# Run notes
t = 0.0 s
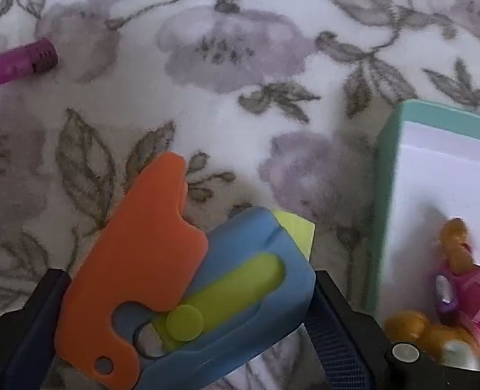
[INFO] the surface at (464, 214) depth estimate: 151mm.
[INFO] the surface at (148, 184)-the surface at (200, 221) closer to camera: The surface at (148, 184).
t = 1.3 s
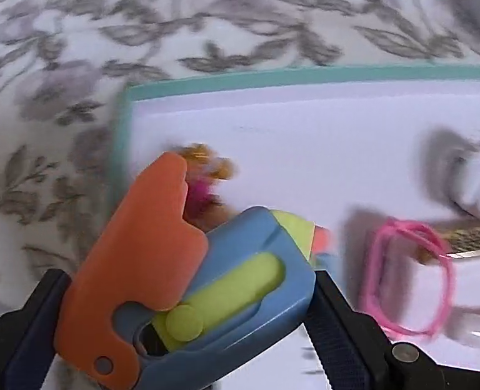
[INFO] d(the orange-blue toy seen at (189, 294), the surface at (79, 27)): 283mm.
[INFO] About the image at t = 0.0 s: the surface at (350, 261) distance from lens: 147mm.
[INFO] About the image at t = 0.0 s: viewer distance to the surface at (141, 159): 157mm.
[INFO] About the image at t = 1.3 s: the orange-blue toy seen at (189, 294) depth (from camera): 104mm.
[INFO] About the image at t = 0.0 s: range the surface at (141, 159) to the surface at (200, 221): 37mm.
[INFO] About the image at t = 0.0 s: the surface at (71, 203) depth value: 149mm.
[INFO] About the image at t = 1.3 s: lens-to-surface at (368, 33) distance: 275mm.
